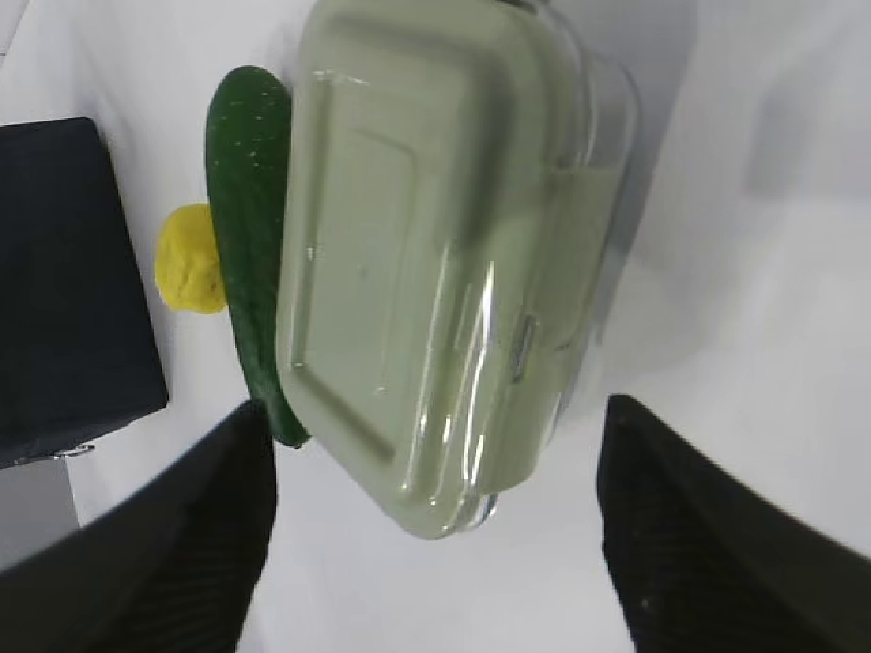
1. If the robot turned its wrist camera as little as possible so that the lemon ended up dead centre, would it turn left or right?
left
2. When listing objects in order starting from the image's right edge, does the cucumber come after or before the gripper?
after
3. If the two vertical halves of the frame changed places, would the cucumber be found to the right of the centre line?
yes
